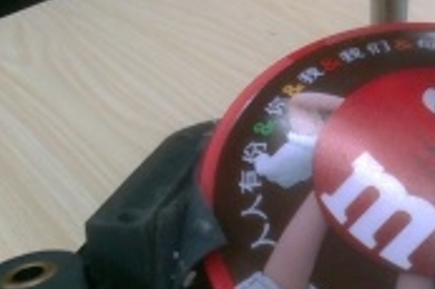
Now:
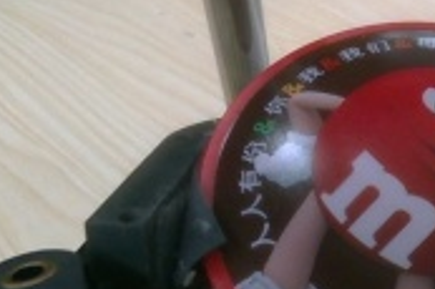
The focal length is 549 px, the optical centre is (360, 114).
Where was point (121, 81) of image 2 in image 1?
[218, 71]
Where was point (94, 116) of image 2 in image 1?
[197, 98]
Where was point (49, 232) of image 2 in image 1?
hidden
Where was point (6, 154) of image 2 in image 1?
[125, 127]
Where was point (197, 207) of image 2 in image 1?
on the gripper
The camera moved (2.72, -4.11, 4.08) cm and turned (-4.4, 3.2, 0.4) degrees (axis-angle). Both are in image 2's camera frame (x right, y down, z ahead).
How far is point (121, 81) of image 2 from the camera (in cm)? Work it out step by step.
Match in image 1: (218, 71)
Lens distortion: small
Corrected for the turn = (218, 71) rotated by (4.4, -3.2, -0.4) degrees = (183, 28)
Shift in x = 183 − 121 = 62 px
Pixels from centre = 183 − 360 = -177 px
Depth = (focal length × move right − pixels from centre × move ahead) / shift = (549 × 2.72 − (-177) × 4.08) / 62 = (1493.28 − (-722.16)) / 62 = 2215.44 / 62 = 35.7 cm
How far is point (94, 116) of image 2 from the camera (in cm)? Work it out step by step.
Match in image 1: (197, 98)
Lens distortion: small
Corrected for the turn = (197, 98) rotated by (4.4, -3.2, -0.4) degrees = (162, 56)
Shift in x = 162 − 94 = 68 px
Pixels from centre = 162 − 360 = -198 px
Depth = (focal length × move right − pixels from centre × move ahead) / shift = (549 × 2.72 − (-198) × 4.08) / 68 = (1493.28 − (-807.84)) / 68 = 2301.12 / 68 = 33.8 cm
